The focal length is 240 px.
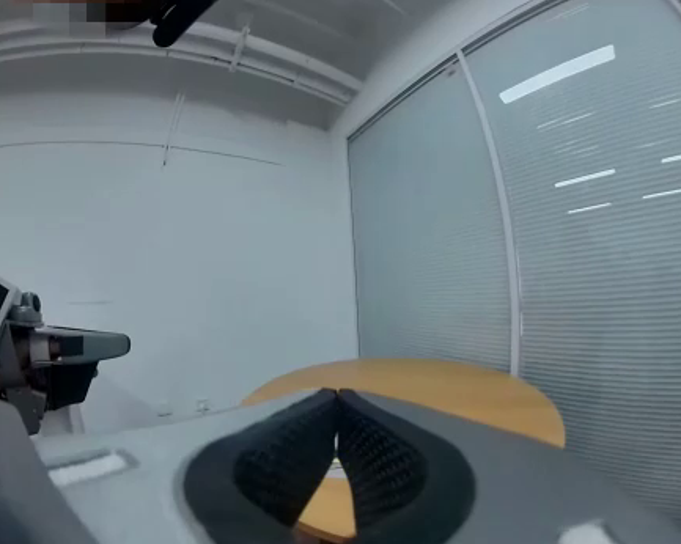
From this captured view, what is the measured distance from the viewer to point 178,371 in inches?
51.74

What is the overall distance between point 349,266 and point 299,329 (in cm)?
62.6

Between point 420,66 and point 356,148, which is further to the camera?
point 356,148

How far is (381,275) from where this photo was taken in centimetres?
157.9

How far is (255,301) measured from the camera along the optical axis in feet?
5.40

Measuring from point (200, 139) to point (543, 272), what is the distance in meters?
2.27

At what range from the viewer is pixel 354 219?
5.992ft

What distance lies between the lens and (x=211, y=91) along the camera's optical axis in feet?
5.20

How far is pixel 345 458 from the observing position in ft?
0.31

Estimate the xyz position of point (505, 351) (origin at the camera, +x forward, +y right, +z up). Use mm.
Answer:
(896, 727, -350)

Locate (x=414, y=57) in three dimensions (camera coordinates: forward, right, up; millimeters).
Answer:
(1261, 511, 1475)

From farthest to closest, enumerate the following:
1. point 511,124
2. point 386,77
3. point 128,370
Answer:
point 386,77, point 128,370, point 511,124

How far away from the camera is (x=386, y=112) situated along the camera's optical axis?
60.33 inches

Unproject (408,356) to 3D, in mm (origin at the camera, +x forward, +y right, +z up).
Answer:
(1362, 409, -509)

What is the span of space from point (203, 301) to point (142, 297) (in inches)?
15.98

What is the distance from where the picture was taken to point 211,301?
148.8cm

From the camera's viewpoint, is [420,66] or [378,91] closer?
[420,66]

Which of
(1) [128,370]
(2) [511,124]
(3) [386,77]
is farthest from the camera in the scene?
(3) [386,77]

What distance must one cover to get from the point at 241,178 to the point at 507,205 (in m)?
1.74

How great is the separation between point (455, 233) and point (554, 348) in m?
0.69

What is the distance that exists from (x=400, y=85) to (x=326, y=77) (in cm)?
69.9

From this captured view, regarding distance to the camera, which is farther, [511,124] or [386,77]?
[386,77]

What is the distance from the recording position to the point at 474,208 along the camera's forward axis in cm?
104.3
